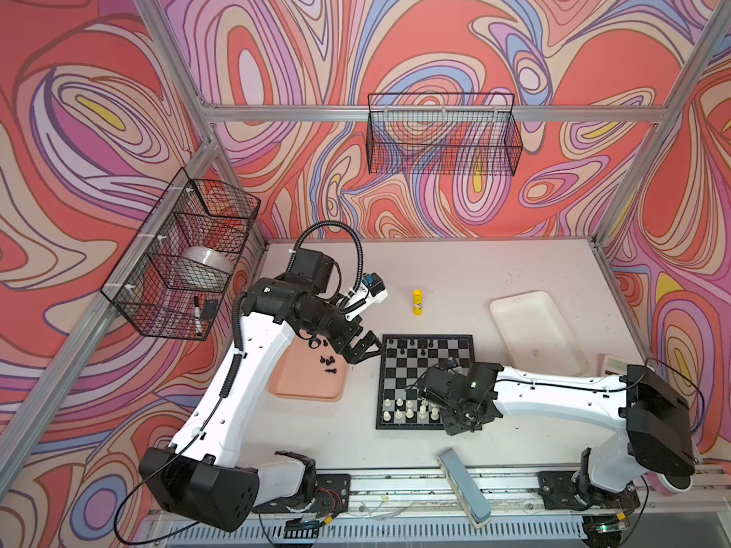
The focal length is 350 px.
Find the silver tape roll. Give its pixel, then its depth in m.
(208, 257), 0.748 m
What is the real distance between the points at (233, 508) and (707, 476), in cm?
95.5
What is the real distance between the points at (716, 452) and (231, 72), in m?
1.45
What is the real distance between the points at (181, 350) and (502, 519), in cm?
81.1
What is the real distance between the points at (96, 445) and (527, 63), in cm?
118.6
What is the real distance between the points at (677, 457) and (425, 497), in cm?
51.0
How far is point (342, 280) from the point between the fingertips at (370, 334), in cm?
15.7
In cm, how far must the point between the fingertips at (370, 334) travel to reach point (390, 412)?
22.9
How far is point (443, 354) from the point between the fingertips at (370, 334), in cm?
29.4
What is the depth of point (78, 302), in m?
0.59
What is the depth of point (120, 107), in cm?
67.8
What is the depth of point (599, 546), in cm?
71.0
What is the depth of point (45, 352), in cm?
53.8
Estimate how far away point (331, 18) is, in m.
0.79
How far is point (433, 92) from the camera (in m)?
0.92
